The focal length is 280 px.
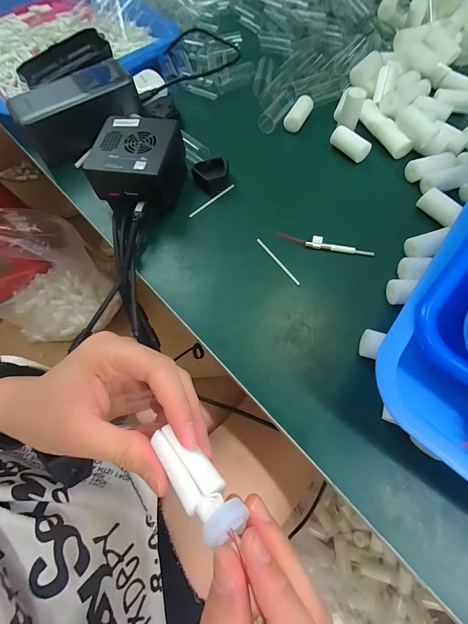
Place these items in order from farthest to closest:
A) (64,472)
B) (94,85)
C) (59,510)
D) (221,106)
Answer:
(221,106)
(94,85)
(59,510)
(64,472)

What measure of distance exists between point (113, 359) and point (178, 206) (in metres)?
0.191

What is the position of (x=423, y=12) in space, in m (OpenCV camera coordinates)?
(0.247, -0.392, 0.363)

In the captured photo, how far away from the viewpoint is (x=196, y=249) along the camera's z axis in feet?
0.912

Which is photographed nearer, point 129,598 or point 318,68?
point 129,598

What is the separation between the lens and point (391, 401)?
16.0cm

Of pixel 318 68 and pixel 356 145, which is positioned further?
pixel 318 68

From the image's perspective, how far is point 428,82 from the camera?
33.0cm

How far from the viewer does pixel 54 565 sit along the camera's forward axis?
236 millimetres

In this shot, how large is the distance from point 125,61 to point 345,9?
0.344 metres

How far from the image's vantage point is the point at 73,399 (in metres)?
0.147

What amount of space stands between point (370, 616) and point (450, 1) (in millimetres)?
875

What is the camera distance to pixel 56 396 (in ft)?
0.486

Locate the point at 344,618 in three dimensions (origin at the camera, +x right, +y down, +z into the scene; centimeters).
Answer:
(17.2, 47.8, 43.3)

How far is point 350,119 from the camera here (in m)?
0.307

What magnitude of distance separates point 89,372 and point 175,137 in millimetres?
238

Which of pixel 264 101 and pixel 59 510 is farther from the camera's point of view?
pixel 264 101

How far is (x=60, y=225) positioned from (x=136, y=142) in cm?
63.0

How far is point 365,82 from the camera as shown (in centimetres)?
33.3

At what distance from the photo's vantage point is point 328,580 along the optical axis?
1.437ft

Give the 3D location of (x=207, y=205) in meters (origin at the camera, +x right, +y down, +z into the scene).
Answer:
(-0.027, -0.110, 0.287)

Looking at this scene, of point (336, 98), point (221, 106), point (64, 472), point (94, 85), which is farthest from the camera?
point (221, 106)

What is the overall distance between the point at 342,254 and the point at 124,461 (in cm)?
23.3
